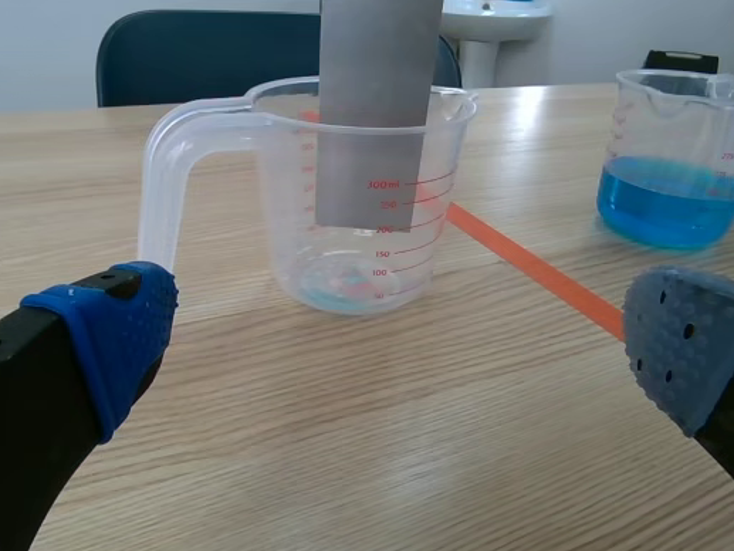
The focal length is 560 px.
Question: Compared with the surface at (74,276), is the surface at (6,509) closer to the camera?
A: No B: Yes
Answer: B

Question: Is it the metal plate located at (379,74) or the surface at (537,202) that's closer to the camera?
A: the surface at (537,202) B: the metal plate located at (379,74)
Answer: B

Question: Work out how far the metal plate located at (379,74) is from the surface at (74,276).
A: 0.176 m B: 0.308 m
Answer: A

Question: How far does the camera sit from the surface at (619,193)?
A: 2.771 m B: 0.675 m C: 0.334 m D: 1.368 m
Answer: C

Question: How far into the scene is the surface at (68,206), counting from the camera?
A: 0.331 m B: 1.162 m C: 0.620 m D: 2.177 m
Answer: A

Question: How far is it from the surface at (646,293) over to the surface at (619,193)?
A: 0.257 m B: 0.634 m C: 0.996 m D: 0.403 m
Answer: A

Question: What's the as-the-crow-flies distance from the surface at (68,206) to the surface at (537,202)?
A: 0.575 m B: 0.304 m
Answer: B

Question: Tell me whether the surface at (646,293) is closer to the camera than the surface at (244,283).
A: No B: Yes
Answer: B

